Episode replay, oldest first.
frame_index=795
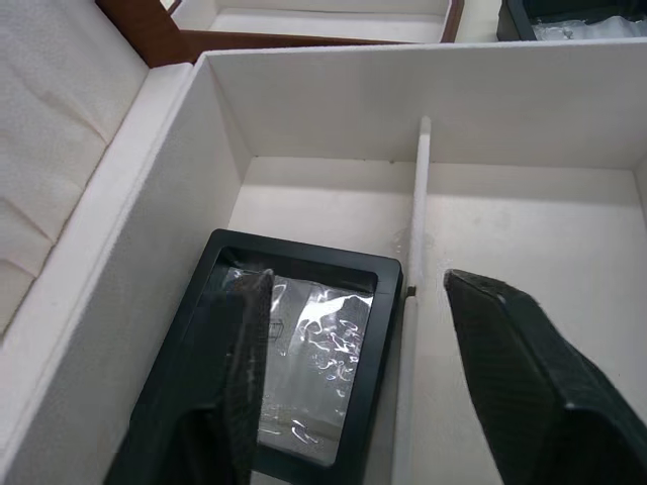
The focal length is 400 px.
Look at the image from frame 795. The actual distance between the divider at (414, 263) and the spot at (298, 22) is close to 17 cm.
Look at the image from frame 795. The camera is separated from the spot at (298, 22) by 23 cm.
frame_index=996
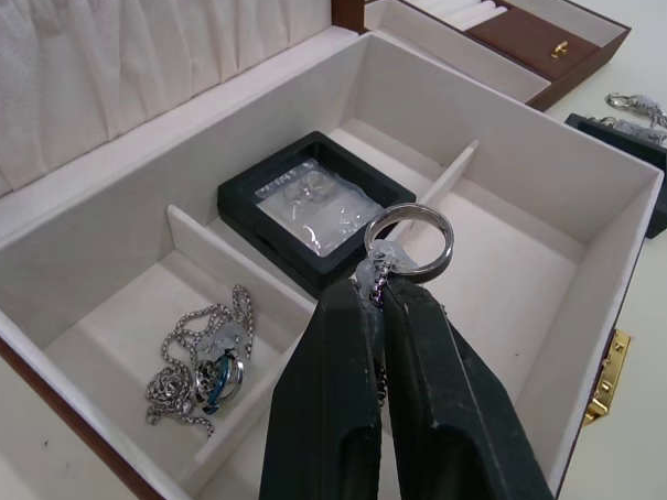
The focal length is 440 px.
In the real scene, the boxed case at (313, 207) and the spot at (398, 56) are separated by 9 cm, point to point.
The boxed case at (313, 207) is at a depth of 22 cm.
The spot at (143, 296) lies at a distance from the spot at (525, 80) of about 28 cm.
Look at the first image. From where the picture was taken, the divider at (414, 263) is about 12 cm away.
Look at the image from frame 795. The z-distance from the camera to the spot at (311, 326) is 14 cm.
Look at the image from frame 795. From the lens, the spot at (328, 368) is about 13 cm away.
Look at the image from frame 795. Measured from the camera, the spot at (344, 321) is 13 cm away.
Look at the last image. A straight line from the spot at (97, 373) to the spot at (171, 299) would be 4 cm long.
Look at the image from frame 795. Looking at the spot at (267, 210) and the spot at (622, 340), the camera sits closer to the spot at (622, 340).
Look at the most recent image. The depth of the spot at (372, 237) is 12 cm.
